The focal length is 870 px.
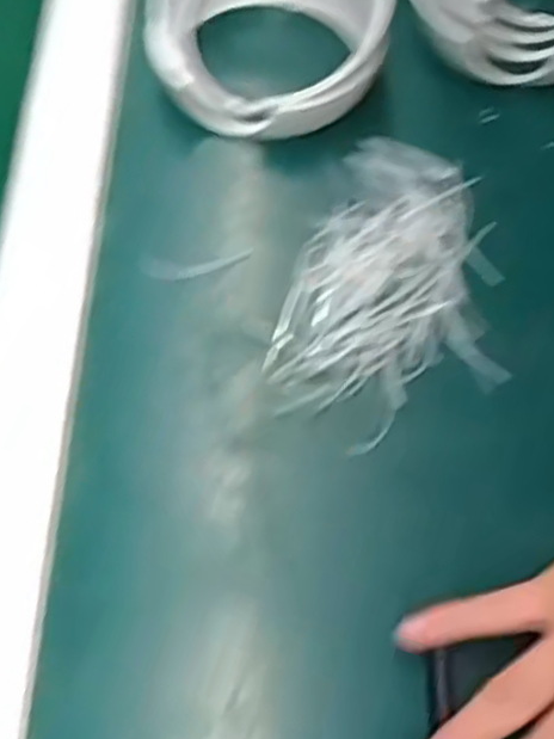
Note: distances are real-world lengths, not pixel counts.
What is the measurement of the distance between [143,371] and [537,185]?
216 mm

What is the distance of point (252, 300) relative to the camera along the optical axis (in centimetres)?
38.9

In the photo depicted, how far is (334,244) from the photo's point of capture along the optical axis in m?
0.400

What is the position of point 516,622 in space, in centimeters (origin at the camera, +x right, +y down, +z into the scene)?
(8.3, 8.7, 30.0)

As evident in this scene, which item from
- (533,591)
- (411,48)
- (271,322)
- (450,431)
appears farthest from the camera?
(411,48)

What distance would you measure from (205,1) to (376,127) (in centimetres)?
13.2

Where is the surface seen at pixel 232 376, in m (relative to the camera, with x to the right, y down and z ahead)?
(-0.018, 0.002, 0.368)

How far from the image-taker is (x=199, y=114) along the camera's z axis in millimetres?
432

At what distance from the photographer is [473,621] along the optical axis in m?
0.304

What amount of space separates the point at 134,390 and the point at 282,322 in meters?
0.071

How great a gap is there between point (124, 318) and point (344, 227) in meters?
0.110

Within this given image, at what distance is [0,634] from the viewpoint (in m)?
0.334

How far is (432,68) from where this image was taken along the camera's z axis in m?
0.452

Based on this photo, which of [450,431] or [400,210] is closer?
[450,431]

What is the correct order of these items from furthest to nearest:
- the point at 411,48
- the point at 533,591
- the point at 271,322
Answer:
the point at 411,48 → the point at 271,322 → the point at 533,591

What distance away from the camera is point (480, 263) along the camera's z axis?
1.294 feet

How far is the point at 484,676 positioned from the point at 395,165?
0.242 metres

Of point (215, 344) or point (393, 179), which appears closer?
point (215, 344)

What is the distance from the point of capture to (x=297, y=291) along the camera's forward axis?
0.392 metres

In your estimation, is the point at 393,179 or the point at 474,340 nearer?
the point at 474,340

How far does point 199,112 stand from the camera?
17.01 inches

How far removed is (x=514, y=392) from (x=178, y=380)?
0.140 metres

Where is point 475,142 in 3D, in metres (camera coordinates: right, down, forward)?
(0.103, -0.117, 0.435)
